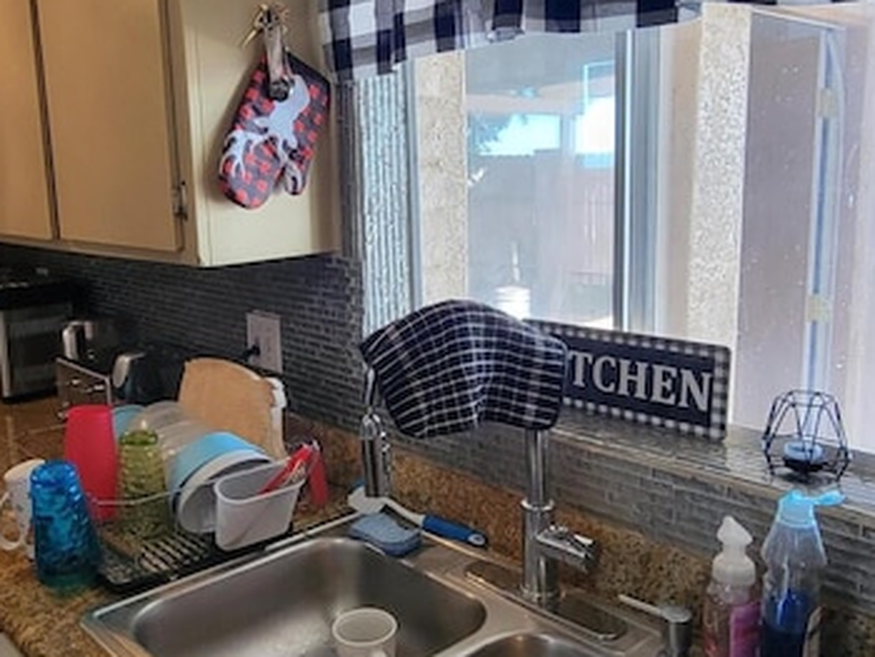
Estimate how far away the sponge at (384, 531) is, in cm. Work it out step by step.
Endpoints: (355, 516), (420, 550)
True size ≈ 11.1 cm
Size in the image = sqrt((420 - 355)^2 + (550 - 516)^2) = 73 px
Focal length ≈ 860 px
Distance from the camera = focal length * true size / size in the image = 860 * 11.1 / 73 = 130.8 cm
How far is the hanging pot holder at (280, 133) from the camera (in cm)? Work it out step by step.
Endpoints: (292, 55), (242, 209)
True size ≈ 26.1 cm
Size in the image = sqrt((292 - 242)^2 + (209 - 55)^2) = 162 px
Distance from the camera = focal length * true size / size in the image = 860 * 26.1 / 162 = 138.6 cm
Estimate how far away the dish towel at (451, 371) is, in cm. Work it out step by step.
Endpoints: (366, 375), (567, 363)
True size ≈ 26.2 cm
Size in the image = sqrt((567 - 366)^2 + (375 - 363)^2) = 201 px
Distance from the camera = focal length * true size / size in the image = 860 * 26.2 / 201 = 112.1 cm
